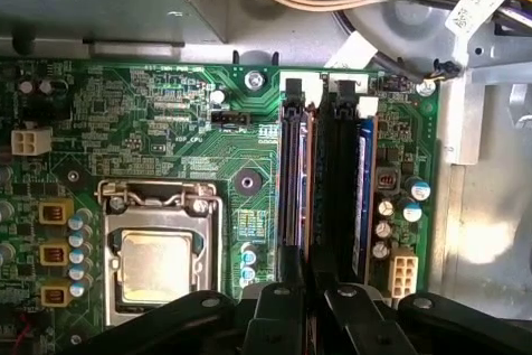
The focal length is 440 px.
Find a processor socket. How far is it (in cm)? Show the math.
Location: (162, 224)
Edge pixels: (105, 253), (220, 247)
Size in pixels = sqrt((220 - 105)**2 + (253 - 247)**2) = 115 px
Actual size ~ 4.9 cm
Distance from the camera = focal length * actual size / size in pixels = 440 * 4.9 / 115 = 18.7 cm
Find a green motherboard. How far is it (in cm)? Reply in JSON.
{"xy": [87, 193], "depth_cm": 19.0}
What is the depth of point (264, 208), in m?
0.191
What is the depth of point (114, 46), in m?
0.188
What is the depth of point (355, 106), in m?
0.170
